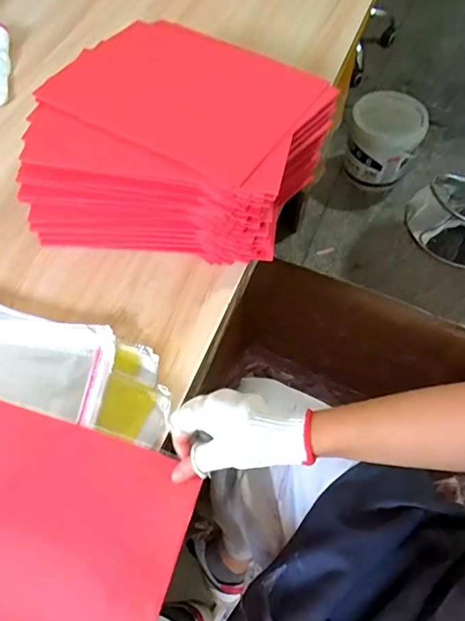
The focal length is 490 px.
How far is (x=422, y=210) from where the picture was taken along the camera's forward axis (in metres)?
1.76

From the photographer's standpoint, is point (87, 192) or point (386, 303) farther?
point (386, 303)

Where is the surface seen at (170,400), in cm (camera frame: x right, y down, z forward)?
(-6.4, 9.4, 50.1)

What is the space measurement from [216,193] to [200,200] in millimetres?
26

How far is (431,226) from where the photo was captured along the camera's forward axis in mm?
1719

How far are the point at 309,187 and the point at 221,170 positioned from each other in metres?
1.25

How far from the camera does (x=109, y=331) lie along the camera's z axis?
1.736 ft

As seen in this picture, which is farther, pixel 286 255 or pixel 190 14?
pixel 286 255

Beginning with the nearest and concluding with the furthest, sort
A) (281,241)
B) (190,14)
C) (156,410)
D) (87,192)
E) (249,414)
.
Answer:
1. (249,414)
2. (156,410)
3. (87,192)
4. (190,14)
5. (281,241)

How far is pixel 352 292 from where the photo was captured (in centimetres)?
100.9

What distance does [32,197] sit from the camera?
0.58 metres

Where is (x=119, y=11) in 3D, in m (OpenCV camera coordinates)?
(-0.201, -0.527, 0.888)

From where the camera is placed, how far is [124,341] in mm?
555

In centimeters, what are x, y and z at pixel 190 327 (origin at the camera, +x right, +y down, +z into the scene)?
(-4.9, 2.0, 55.8)

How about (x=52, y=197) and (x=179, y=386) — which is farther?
(x=52, y=197)

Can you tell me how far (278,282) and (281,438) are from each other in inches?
24.77

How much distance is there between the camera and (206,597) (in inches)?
35.18

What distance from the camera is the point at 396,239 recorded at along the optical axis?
62.69 inches

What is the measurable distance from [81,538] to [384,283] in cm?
135.6

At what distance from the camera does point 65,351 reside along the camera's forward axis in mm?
527

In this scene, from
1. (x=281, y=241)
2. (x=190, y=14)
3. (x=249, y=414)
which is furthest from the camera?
(x=281, y=241)

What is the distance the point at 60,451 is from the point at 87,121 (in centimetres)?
36.6

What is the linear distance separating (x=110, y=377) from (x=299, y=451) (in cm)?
21.1
